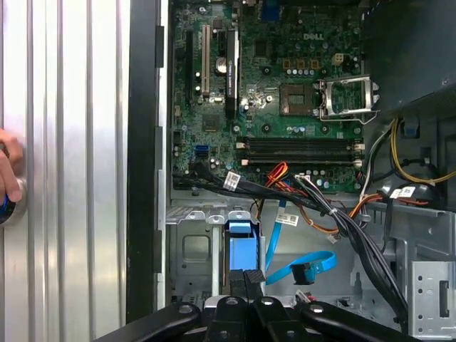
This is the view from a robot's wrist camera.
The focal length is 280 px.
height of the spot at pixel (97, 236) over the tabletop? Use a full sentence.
Relative to the tabletop, the height of the spot at pixel (97, 236) is 0.0 in.
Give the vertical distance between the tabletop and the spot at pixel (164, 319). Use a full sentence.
Measured up from the tabletop, the spot at pixel (164, 319) is at 10.8 in.
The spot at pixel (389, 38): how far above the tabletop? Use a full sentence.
Relative to the tabletop, the height of the spot at pixel (389, 38) is 2.3 in.
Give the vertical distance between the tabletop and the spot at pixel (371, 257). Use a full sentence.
Measured up from the tabletop, the spot at pixel (371, 257) is at 4.3 in.
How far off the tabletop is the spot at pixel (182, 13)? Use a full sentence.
The spot at pixel (182, 13) is 0.6 in above the tabletop.
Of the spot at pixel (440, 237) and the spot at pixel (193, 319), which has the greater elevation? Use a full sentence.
Of the spot at pixel (440, 237) and the spot at pixel (193, 319), the spot at pixel (193, 319) is higher.
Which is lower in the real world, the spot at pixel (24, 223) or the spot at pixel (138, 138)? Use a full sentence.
Of the spot at pixel (24, 223) and the spot at pixel (138, 138), the spot at pixel (24, 223) is lower.
